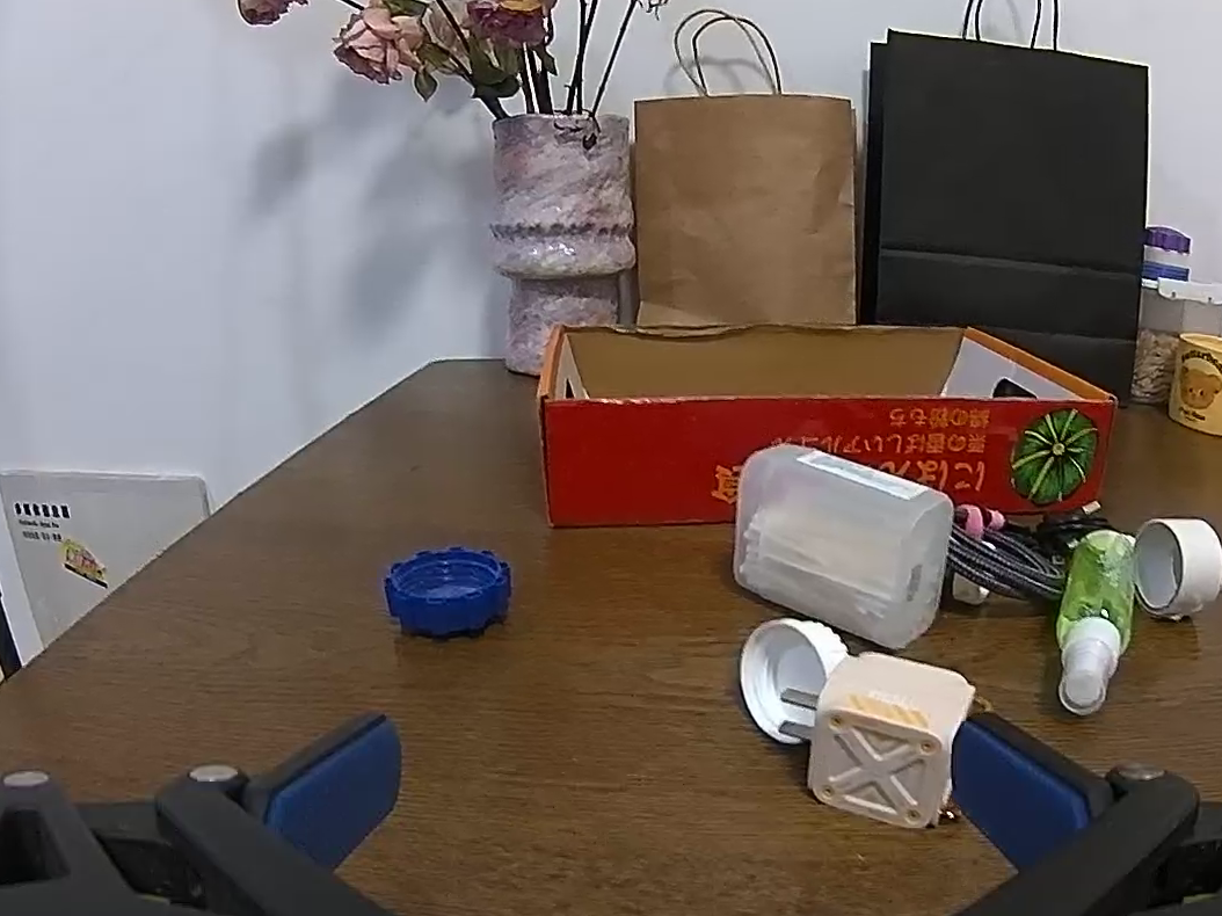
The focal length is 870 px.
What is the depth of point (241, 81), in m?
0.822
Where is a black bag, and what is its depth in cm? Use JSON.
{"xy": [1002, 159], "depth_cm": 69.6}
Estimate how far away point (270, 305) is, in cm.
91.7
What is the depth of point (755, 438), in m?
0.454
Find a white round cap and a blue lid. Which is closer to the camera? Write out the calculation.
White round cap: pixel (788, 656), depth ≈ 29.1 cm
Blue lid: pixel (441, 594), depth ≈ 34.7 cm
Depths: 29.1 < 34.7
Closer: white round cap
